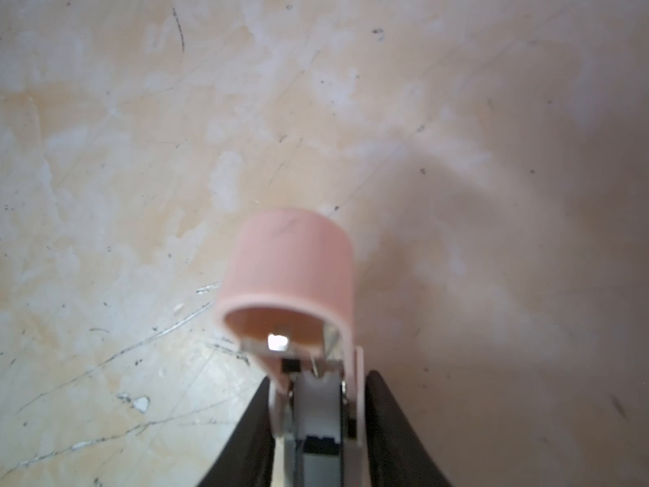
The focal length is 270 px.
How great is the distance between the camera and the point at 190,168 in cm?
11.8

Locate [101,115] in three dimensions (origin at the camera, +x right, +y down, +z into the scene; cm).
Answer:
(-10.8, -5.8, 12.8)

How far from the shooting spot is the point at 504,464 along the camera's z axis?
9.2cm

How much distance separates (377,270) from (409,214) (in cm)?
2.3

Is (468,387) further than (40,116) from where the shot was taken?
No

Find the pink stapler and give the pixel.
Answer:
[289,261]

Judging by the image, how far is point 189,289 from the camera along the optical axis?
11.3 cm

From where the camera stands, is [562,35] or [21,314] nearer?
[562,35]

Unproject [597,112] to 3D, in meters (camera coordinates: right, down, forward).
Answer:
(0.095, -0.043, 0.097)

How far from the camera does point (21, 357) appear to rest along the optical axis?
12.3cm

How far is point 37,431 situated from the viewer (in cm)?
11.8

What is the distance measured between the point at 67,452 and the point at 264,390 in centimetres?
10.5

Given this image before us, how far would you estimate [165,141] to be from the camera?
0.121m

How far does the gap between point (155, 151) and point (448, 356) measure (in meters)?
0.144

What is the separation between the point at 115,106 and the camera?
12.7cm

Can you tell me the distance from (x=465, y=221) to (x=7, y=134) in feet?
0.730

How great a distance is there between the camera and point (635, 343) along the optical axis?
0.089 meters

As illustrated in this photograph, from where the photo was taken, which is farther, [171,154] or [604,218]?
[171,154]
